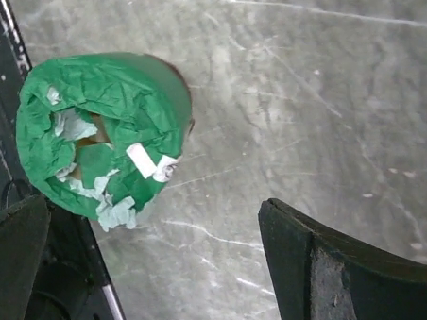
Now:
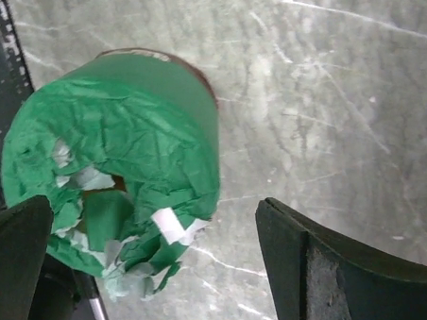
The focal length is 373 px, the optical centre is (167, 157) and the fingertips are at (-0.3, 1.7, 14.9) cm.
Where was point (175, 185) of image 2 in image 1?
[142, 124]
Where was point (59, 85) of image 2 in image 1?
[53, 60]
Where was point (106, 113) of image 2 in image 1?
[85, 72]
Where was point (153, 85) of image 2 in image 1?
[123, 60]
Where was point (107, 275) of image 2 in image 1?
[100, 211]
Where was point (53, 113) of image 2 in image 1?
[47, 73]
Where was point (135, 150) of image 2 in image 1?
[107, 95]
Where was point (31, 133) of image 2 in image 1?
[32, 83]
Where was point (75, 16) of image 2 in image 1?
[70, 34]
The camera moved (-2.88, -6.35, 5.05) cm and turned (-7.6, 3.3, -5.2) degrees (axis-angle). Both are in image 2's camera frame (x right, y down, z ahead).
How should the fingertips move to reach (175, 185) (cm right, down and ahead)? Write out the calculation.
In image 1: (142, 124)
Lens distortion: small
Corrected for the turn = (142, 124) rotated by (7.6, -3.3, 5.2) degrees = (125, 70)
Shift in y = 70 - 185 = -115 px
Pixels from centre = 70 - 157 = -87 px
Depth = (focal length · move down - pixels from centre · move ahead) / shift = (373 · (-6.35) - (-87) · 5.05) / (-115) = (-2368.55 - (-439.35)) / (-115) = -1929.2 / (-115) = 16.8 cm
Right of the camera = (x - centre x) · depth / focal length = (175 - 167) · 16.8 / 373 = 0.4 cm
Down from the camera = (y - centre y) · depth / focal length = (185 - 157) · 16.8 / 373 = 1.3 cm
Offset = (right, down, depth) - fingertips = (0.4, 1.3, 16.8) - (-0.3, 1.7, 14.9) = (0.7, -0.4, 1.9) cm
Is that point where the fingertips would close? no
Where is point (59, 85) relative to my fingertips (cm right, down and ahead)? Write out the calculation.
In image 1: (53, 60)
Lens distortion: small
Corrected for the turn = (53, 60) rotated by (7.6, -3.3, 5.2) degrees = (35, -9)
Shift in y = -9 - 85 = -94 px
Pixels from centre = -9 - 157 = -166 px
Depth = (focal length · move down - pixels from centre · move ahead) / shift = (373 · (-6.35) - (-166) · 5.05) / (-94) = (-2368.55 - (-838.3)) / (-94) = -1530.25 / (-94) = 16.3 cm
Right of the camera = (x - centre x) · depth / focal length = (59 - 167) · 16.3 / 373 = -4.7 cm
Down from the camera = (y - centre y) · depth / focal length = (85 - 157) · 16.3 / 373 = -3.1 cm
Offset = (right, down, depth) - fingertips = (-4.7, -3.1, 16.3) - (-0.3, 1.7, 14.9) = (-4.4, -4.8, 1.4) cm
Is that point where the fingertips would close? no
